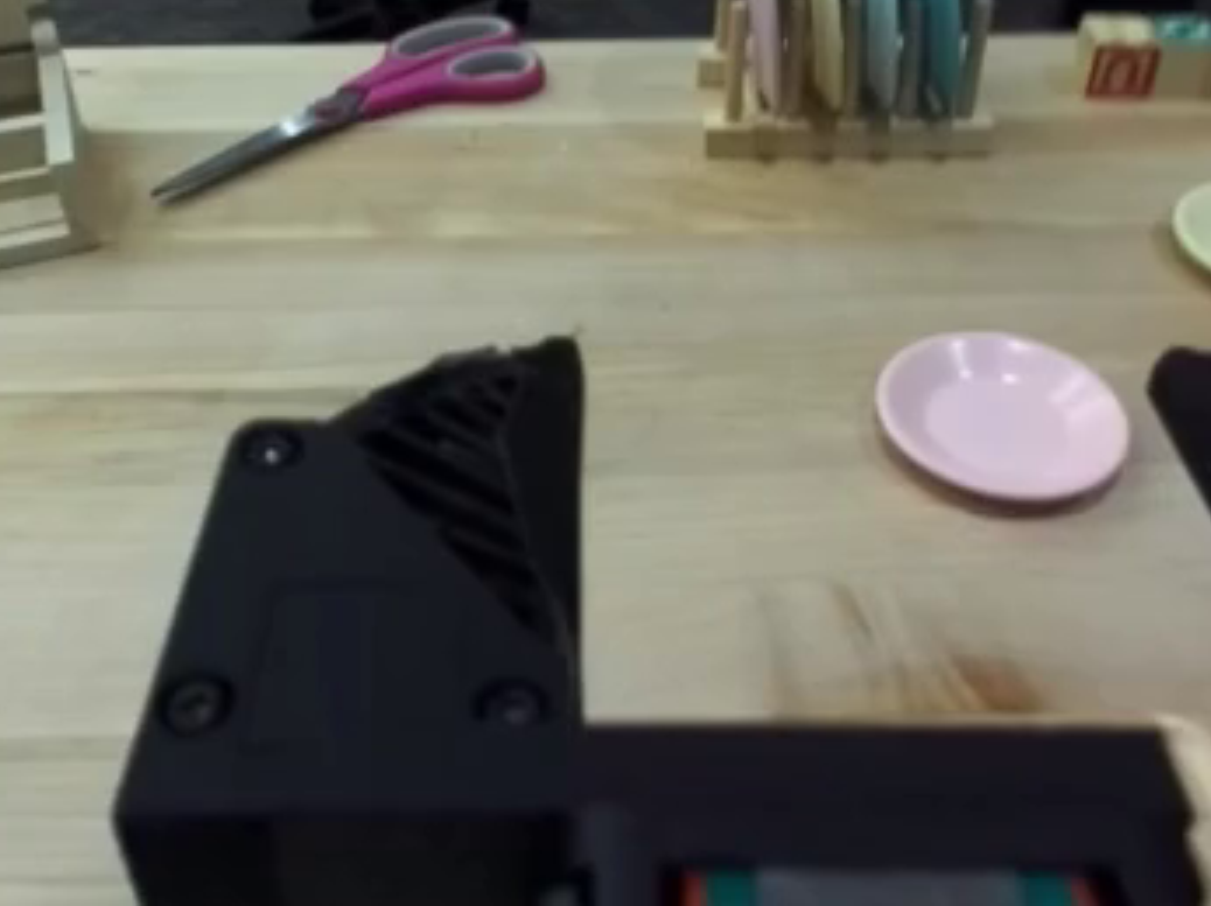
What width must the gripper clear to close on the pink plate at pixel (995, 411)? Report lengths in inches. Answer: About 3.1 inches.
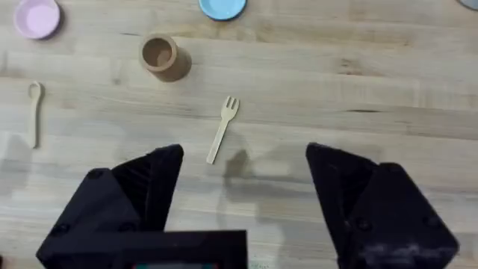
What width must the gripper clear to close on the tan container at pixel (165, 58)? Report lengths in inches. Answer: About 2.1 inches.
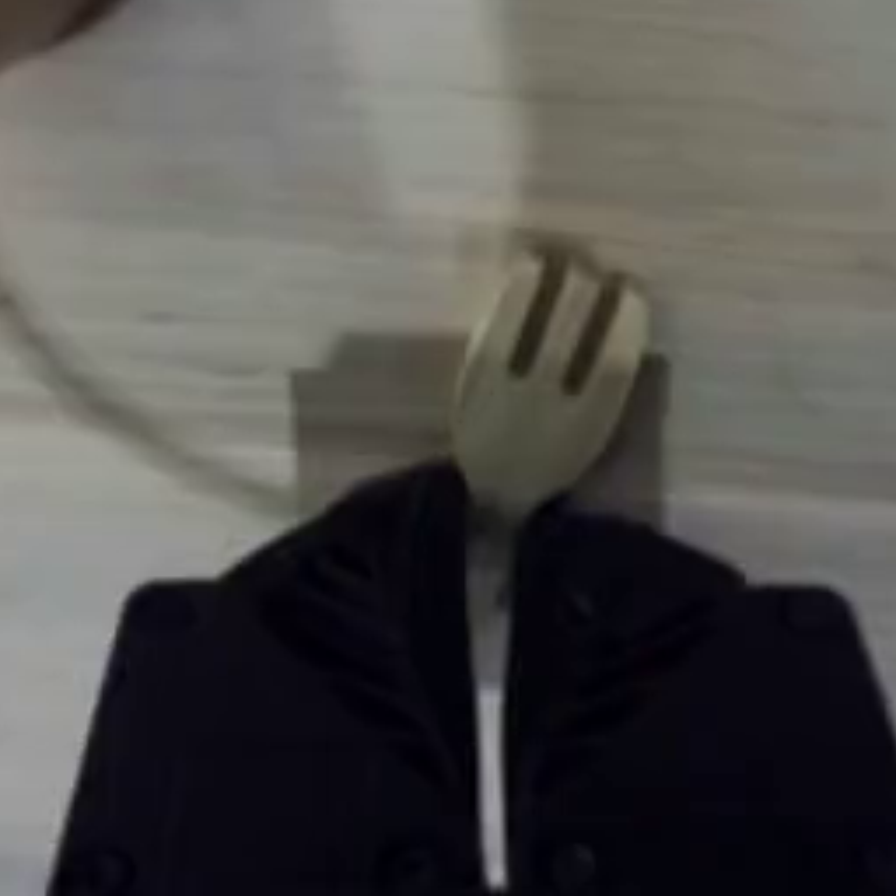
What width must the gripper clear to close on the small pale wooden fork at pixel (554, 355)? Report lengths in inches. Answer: About 1.0 inches.
